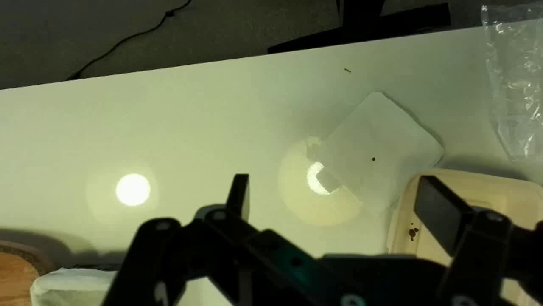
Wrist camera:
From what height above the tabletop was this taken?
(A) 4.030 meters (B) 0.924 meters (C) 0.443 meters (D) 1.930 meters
C
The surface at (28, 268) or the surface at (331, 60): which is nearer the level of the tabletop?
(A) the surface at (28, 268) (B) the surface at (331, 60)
B
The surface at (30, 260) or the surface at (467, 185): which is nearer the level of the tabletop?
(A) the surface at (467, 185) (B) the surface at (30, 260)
A
